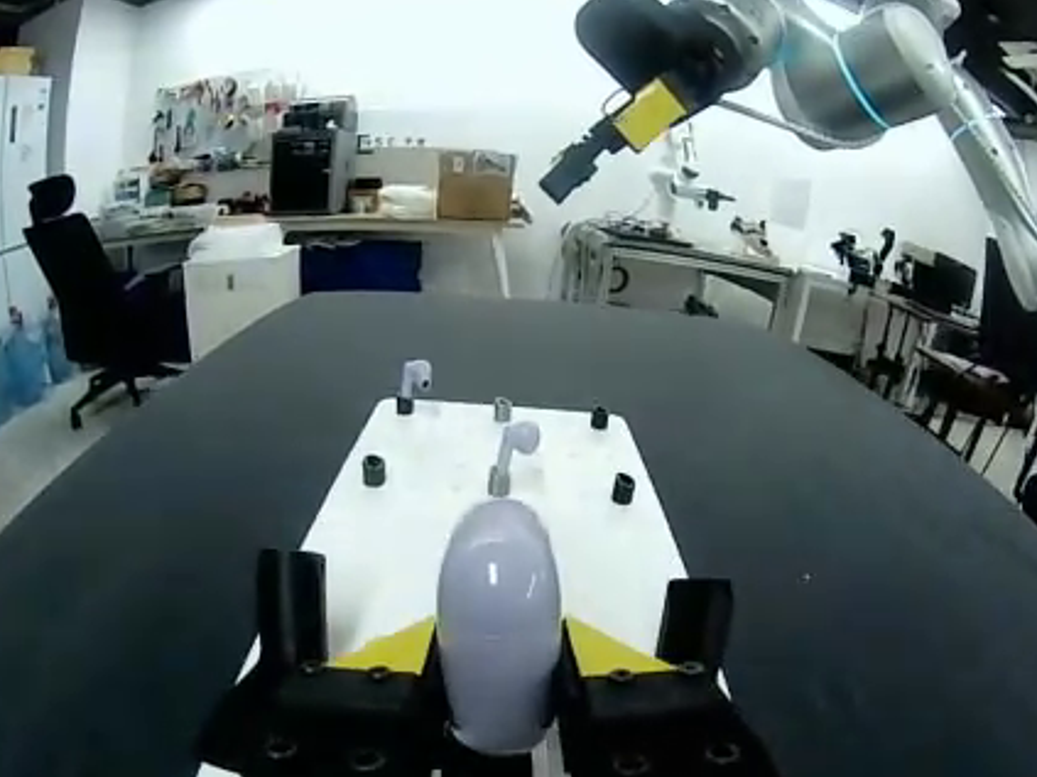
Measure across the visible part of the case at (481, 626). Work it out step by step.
True span ≈ 2.4 cm
Edge pixels: (437, 626), (560, 626)
Apparent span = 560 - 437 = 123 px
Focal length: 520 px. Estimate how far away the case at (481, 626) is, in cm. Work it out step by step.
Depth = focal length × true span / apparent span = 520 × 2.4 / 123 = 10.1 cm
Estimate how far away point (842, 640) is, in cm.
17.3
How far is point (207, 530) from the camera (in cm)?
20.8
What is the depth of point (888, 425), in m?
0.403
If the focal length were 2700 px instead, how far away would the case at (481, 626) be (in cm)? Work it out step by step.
Depth = focal length × true span / apparent span = 2700 × 2.4 / 123 = 52.7 cm
